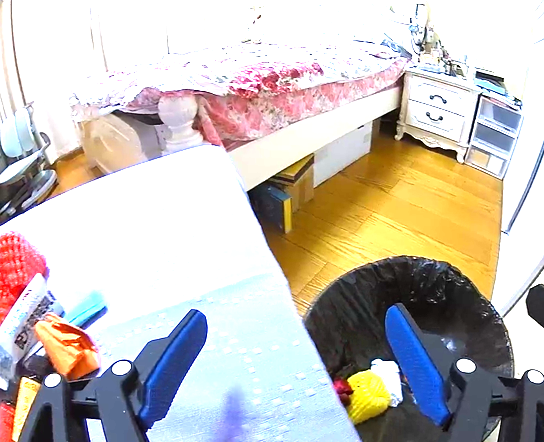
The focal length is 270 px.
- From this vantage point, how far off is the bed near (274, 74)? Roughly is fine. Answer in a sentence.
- The range from the camera to the bed near (274, 74) is 0.74 m.
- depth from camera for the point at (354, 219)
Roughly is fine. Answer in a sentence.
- The point at (354, 219) is at a depth of 1.13 m.
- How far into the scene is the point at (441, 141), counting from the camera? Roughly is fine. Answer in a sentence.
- From where the picture was taken, the point at (441, 141) is about 1.54 m away.
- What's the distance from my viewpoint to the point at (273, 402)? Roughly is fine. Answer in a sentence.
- The estimated depth of the point at (273, 402) from the camera is 0.11 m.
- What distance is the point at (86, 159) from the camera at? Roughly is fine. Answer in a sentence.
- The estimated depth of the point at (86, 159) from the camera is 2.08 m.
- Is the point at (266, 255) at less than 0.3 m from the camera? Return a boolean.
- True
